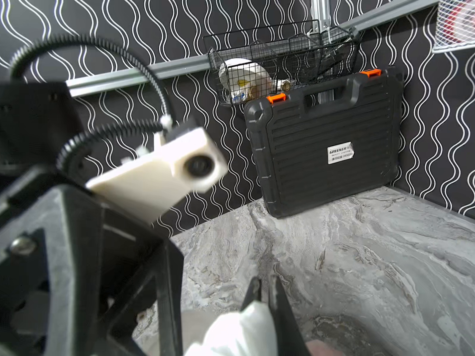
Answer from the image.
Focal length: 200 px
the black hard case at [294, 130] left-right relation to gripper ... Right
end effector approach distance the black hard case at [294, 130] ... 0.37 m
